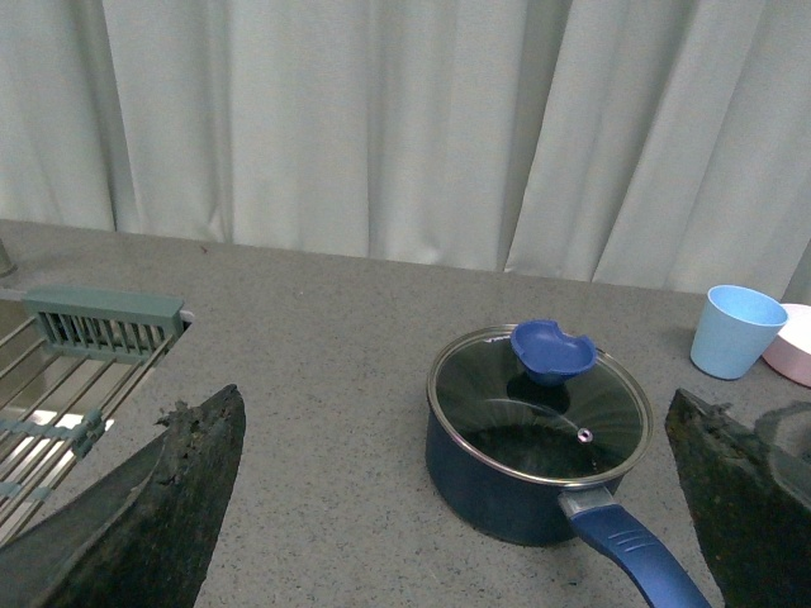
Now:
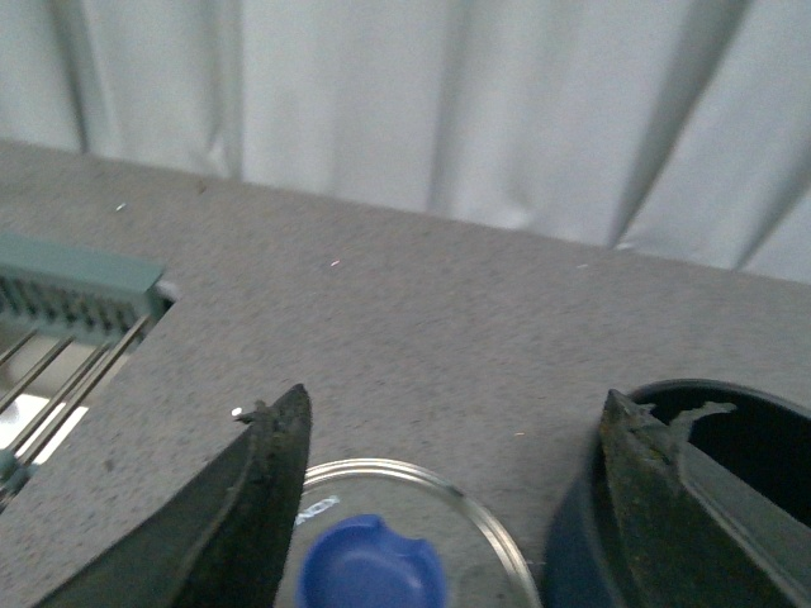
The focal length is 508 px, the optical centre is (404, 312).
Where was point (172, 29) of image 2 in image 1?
[185, 144]
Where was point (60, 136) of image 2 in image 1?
[99, 220]
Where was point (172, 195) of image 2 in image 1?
[184, 256]
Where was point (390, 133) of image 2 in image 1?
[336, 203]
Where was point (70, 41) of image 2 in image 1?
[110, 155]
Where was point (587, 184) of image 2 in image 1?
[473, 228]
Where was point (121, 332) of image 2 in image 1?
[151, 350]
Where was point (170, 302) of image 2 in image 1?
[188, 323]
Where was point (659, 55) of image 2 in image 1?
[500, 144]
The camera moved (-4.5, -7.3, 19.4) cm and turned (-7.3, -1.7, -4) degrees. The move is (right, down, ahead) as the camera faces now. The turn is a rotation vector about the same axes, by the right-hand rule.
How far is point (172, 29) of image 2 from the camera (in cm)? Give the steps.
Same point in image 1: (185, 144)
Lens distortion: small
With the camera's turn undone = (185, 144) rotated by (7.3, 1.7, 4) degrees = (206, 56)
Parallax in x = 206 - 172 = 34 px
Pixels from centre = 206 - 404 = -198 px
Depth = (focal length * move right - pixels from centre * move ahead) / parallax = (508 * (-4.5) - (-198) * 19.4) / 34 = (-2286 - (-3841.2)) / 34 = 1555.2 / 34 = 45.7 cm
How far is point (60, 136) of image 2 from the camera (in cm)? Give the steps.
Same point in image 1: (99, 220)
Lens distortion: small
With the camera's turn undone = (99, 220) rotated by (7.3, 1.7, 4) degrees = (119, 132)
Parallax in x = 119 - 60 = 59 px
Pixels from centre = 119 - 404 = -285 px
Depth = (focal length * move right - pixels from centre * move ahead) / parallax = (508 * (-4.5) - (-285) * 19.4) / 59 = (-2286 - (-5529)) / 59 = 3243 / 59 = 55.0 cm
